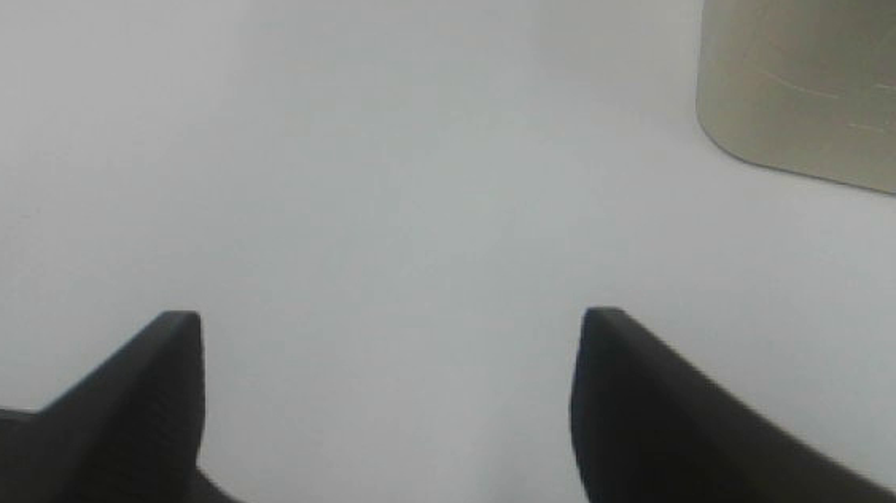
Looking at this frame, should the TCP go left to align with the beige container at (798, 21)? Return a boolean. False
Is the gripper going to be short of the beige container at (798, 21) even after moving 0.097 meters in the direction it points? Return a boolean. True
